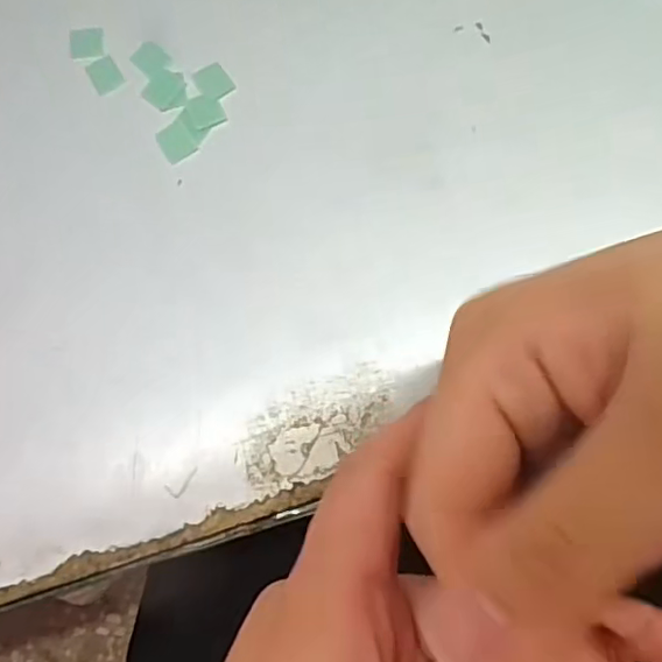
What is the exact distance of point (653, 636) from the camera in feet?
0.486

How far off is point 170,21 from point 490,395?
173mm

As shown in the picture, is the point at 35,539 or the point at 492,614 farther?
the point at 35,539

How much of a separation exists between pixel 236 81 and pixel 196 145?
0.026 meters

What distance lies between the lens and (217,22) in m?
0.220

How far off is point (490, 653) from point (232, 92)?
0.180 meters

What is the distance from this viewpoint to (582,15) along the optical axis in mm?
211

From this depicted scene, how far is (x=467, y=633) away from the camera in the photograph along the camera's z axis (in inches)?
4.29

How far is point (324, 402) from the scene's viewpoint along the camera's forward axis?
0.197m

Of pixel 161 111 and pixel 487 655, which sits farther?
pixel 161 111

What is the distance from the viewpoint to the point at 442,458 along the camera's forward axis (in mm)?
127

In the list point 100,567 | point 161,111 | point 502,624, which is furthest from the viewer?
point 161,111

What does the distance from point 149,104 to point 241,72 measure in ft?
0.106

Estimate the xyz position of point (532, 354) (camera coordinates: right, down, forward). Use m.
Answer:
(0.037, 0.004, 0.123)

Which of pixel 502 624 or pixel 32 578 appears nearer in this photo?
pixel 502 624

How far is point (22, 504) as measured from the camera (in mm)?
200

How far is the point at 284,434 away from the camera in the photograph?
196mm

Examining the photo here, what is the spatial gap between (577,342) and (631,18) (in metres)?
0.142

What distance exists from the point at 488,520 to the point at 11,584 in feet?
0.491

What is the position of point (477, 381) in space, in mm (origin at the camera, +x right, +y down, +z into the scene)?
(28, 10, 127)

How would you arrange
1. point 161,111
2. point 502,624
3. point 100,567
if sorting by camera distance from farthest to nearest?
1. point 161,111
2. point 100,567
3. point 502,624

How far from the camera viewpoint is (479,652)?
0.108m

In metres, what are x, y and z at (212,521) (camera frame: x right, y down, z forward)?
(-0.035, 0.056, 0.195)
